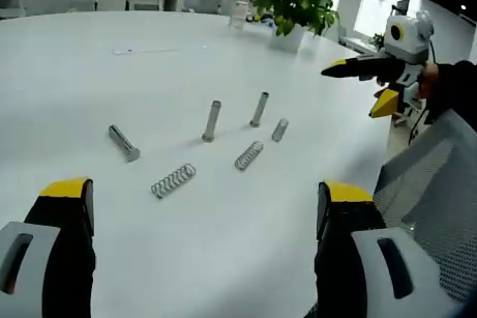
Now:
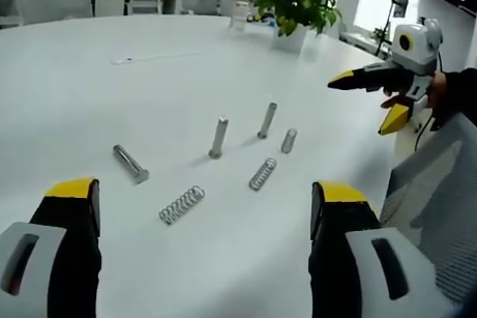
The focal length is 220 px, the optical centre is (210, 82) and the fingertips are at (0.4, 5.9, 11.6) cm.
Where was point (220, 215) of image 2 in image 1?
[210, 192]
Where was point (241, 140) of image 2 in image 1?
[234, 126]
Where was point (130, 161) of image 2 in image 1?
[124, 140]
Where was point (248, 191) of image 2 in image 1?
[235, 170]
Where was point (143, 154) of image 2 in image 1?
[136, 135]
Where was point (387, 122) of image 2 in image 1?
[378, 105]
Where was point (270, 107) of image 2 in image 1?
[262, 96]
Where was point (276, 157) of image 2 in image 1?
[265, 142]
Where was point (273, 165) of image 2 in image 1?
[260, 147]
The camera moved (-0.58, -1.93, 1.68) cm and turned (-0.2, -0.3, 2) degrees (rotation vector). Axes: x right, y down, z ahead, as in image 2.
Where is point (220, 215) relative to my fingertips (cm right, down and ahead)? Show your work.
Match in image 1: (210, 192)
Lens distortion: too large to triangulate
Depth ≈ 19.3 cm
Right of the camera ≈ 1.1 cm
Down from the camera ≈ 13.5 cm
Offset = (right, down, depth) − fingertips = (1.1, 13.5, 19.3) − (0.4, 5.9, 11.6) = (0.7, 7.6, 7.7) cm
Would the fingertips close on that exact spot? no
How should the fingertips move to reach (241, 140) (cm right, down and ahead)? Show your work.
Match in image 1: (234, 126)
Lens distortion: small
Corrected for the turn = (234, 126) rotated by (0.2, 0.3, -2) degrees = (237, 124)
Disparity in y = 124 − 140 = -16 px
Pixels from centre = 124 − 82 = 42 px
Depth = (focal length × move down − pixels from centre × move ahead) / disparity = (220 × (-1.93) − 42 × 1.68) / (-16) = (-424.6 − 70.56) / (-16) = -495.16 / (-16) = 30.9 cm
Right of the camera ≈ 4.5 cm
Down from the camera ≈ 8.4 cm
Offset = (right, down, depth) − fingertips = (4.5, 8.4, 30.9) − (0.4, 5.9, 11.6) = (4.1, 2.5, 19.3) cm
Would the fingertips close on that exact spot? no
